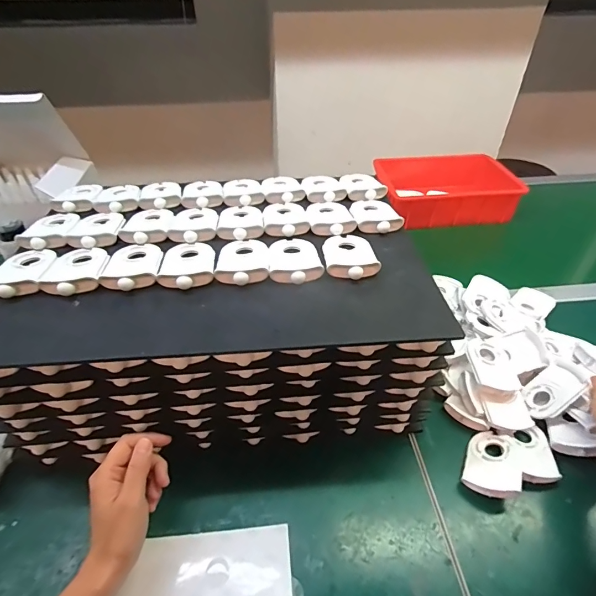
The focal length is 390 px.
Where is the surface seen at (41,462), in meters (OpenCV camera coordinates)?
(-0.292, 0.187, 0.445)

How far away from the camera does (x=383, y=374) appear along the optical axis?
0.411 m

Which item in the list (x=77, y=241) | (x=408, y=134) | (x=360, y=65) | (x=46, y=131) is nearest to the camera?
(x=77, y=241)

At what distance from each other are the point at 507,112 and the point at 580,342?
3.321 feet

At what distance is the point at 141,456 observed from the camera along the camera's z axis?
36.9 centimetres

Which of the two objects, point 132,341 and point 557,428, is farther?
point 557,428

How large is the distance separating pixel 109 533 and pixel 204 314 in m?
0.204

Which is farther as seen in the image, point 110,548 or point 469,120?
point 469,120

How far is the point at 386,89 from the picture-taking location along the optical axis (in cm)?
126.9

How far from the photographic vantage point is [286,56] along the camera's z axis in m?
1.110

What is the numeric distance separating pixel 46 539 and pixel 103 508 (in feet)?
0.387

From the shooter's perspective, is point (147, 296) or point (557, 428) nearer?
point (147, 296)

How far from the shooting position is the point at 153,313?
1.266 feet

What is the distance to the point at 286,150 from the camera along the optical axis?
4.292 feet

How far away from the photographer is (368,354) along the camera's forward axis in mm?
381

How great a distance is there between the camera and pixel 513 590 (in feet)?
1.234

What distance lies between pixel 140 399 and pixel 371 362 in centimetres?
24.0

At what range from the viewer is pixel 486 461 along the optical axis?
0.459 metres

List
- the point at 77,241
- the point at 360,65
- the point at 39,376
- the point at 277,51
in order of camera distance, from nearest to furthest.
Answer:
the point at 39,376 → the point at 77,241 → the point at 277,51 → the point at 360,65

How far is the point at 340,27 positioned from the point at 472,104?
0.499m

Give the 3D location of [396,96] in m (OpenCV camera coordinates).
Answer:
(0.324, -0.665, 1.290)

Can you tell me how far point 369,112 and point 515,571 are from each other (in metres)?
1.291

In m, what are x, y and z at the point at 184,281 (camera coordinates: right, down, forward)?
(-0.118, -0.018, 0.409)
